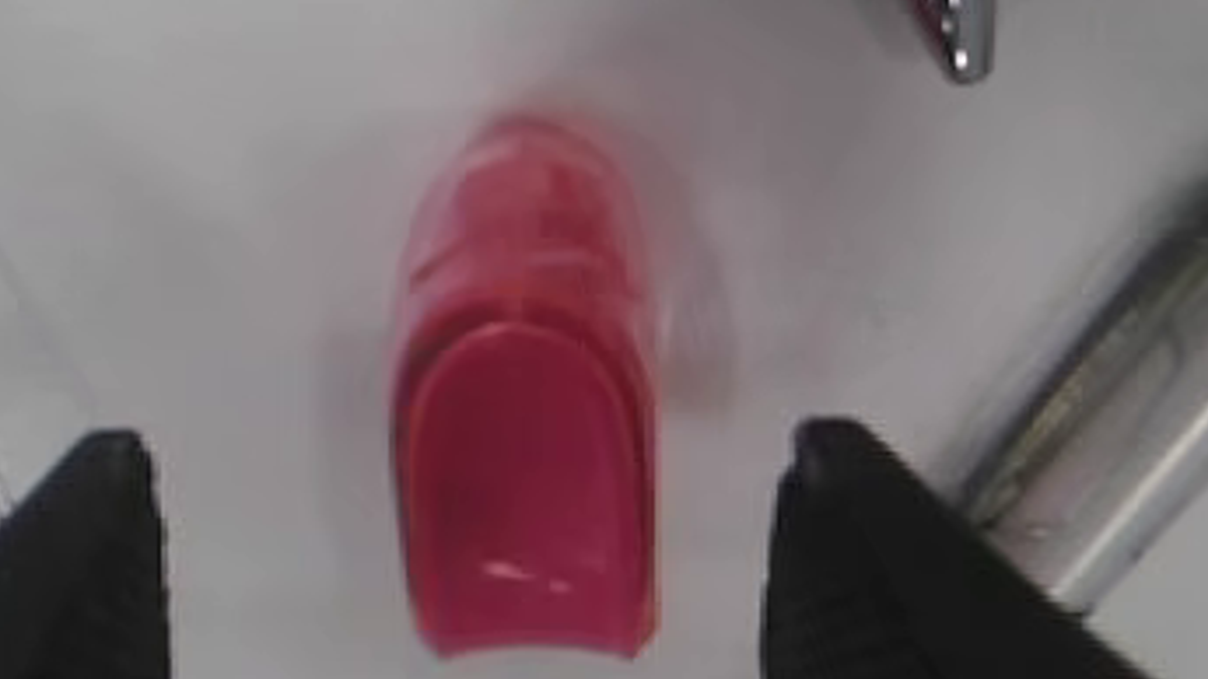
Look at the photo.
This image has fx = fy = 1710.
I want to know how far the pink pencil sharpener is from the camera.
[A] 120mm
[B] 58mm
A

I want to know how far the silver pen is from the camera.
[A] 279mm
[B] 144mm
B

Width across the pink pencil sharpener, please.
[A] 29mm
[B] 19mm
B

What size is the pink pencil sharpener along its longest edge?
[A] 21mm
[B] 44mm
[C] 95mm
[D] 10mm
B

